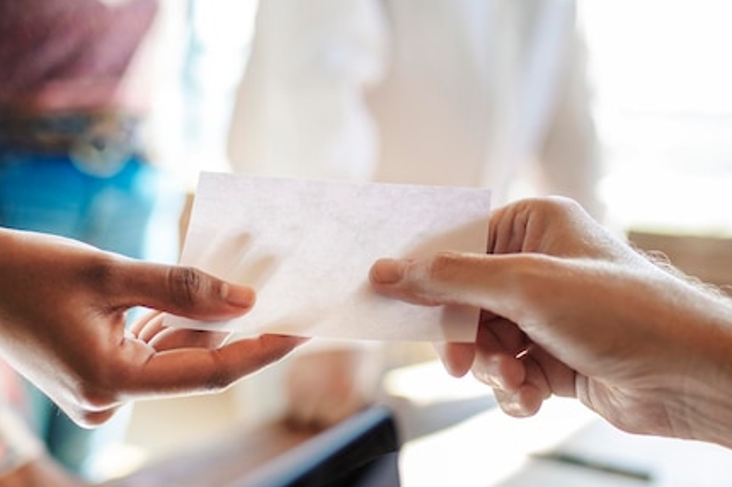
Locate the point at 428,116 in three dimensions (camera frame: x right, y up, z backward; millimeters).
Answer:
(99, 204, -1594)

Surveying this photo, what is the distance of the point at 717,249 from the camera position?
9.95ft

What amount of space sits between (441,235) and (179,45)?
0.86 m

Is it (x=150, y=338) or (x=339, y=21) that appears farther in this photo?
(x=339, y=21)

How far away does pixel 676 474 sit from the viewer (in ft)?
3.51

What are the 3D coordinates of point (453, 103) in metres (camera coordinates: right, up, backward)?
(0.14, 0.22, -1.59)

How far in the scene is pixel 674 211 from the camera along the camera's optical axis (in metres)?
3.12

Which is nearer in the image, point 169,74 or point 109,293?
point 109,293

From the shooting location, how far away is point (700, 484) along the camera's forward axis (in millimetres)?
1046

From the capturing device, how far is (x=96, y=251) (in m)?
0.55

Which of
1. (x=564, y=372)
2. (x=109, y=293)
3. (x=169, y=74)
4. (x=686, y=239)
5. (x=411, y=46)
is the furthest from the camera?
(x=686, y=239)

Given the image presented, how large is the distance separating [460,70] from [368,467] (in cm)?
91

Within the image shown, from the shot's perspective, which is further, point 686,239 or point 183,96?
point 686,239

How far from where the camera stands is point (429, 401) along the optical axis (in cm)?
132

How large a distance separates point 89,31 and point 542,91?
2.58 feet

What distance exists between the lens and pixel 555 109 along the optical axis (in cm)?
169

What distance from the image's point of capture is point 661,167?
326cm

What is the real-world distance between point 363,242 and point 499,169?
1008mm

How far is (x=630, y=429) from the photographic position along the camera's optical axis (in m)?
0.71

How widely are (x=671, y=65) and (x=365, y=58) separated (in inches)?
62.0

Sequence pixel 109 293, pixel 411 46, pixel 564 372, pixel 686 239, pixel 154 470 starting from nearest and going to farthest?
pixel 109 293, pixel 564 372, pixel 154 470, pixel 411 46, pixel 686 239

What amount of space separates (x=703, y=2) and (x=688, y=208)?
78cm

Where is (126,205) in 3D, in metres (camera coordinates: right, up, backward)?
(-0.31, 0.05, -1.28)
